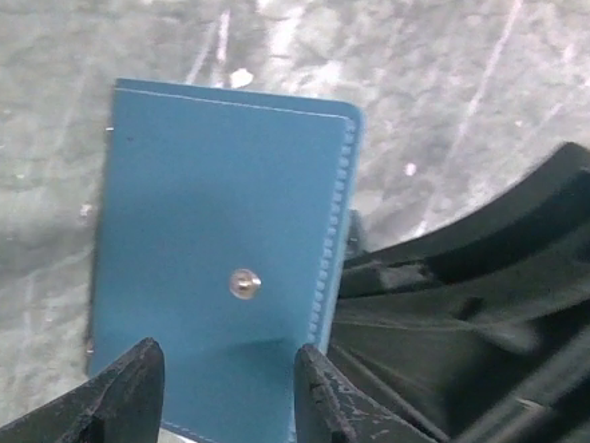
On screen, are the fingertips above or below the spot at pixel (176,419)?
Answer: Above.
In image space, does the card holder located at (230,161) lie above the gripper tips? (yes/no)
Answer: Yes.
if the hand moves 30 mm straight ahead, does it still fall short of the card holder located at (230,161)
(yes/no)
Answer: Yes.
